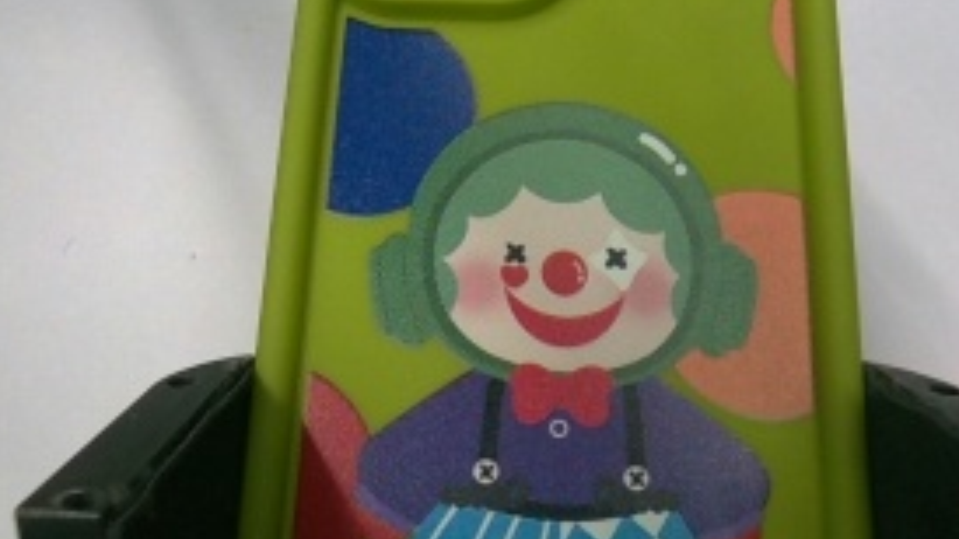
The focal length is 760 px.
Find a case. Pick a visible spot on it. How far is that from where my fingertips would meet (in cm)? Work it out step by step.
Where the fingertips would meet: pixel (531, 387), depth ≈ 11.2 cm
Case: pixel (561, 383), depth ≈ 8.4 cm
Ahead = object depth - fingertip depth = 8.4 - 11.2 = -2.8 cm
Right of the fingertips ≈ 0.1 cm
Down from the fingertips ≈ -0.2 cm
Straight-line distance = sqrt(ahead^2 + right^2 + down^2) = sqrt((-2.8)^2 + 0.1^2 + (-0.2)^2) = 2.8 cm
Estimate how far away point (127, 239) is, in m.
0.198
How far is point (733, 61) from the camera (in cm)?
9.2
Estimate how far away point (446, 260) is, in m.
0.088
